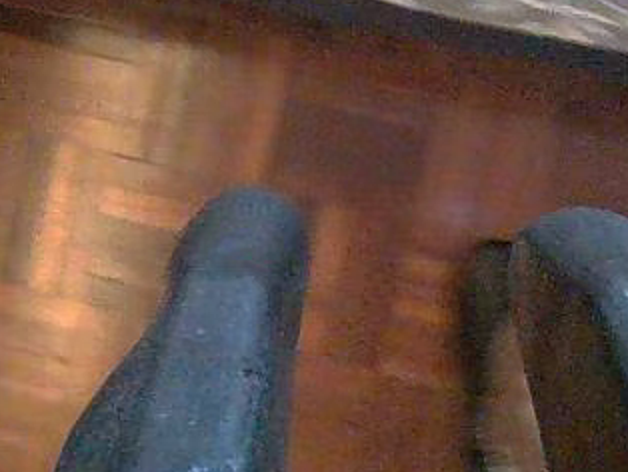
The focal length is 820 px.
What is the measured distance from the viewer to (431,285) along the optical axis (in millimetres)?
670

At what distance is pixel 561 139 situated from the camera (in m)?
0.649

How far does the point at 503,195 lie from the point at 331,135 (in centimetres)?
15.0

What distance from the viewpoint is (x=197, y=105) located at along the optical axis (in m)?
0.671

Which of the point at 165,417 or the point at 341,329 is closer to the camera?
the point at 165,417

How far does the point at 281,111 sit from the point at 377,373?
0.233 m

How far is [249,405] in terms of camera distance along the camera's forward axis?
0.062m

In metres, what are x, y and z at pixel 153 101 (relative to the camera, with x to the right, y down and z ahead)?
(-0.135, -0.113, 0.675)

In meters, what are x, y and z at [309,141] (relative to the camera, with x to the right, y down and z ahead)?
(-0.005, -0.078, 0.666)

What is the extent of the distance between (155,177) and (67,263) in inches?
4.15

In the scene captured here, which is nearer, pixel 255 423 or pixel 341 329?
pixel 255 423

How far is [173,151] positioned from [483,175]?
258 millimetres

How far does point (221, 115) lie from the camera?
670mm

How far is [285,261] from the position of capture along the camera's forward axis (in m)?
0.084

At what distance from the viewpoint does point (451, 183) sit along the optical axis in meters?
0.660

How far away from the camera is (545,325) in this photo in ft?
0.303

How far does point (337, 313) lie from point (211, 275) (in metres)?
0.606

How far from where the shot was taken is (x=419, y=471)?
68.1 centimetres

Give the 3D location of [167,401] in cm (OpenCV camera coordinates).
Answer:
(-1.1, 1.2, 6.2)

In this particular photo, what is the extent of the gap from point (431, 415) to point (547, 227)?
605mm

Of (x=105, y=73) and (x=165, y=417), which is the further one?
(x=105, y=73)
